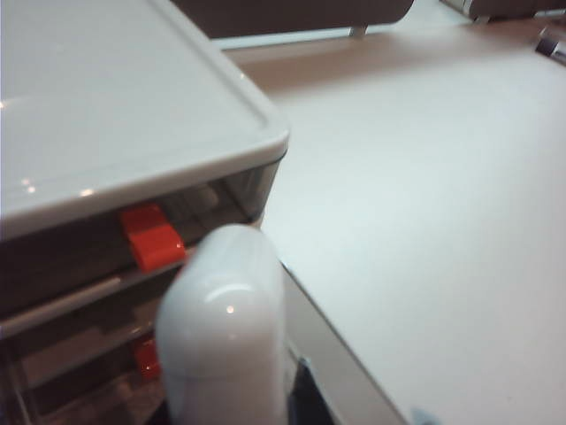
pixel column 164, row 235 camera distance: 14.2cm.
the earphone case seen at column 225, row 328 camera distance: 6.2cm.
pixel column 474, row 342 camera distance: 30.3cm.
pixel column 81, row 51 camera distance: 16.2cm.
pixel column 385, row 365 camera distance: 27.3cm.
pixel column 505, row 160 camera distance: 49.6cm.
